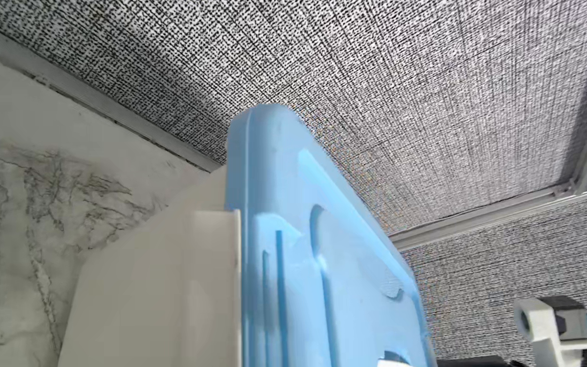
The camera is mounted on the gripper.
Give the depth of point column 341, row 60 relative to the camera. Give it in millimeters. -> 377 mm
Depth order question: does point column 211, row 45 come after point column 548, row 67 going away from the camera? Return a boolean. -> false
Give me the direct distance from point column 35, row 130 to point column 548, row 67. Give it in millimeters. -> 552 mm
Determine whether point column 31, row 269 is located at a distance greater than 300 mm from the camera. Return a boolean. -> false
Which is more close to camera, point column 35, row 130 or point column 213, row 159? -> point column 35, row 130
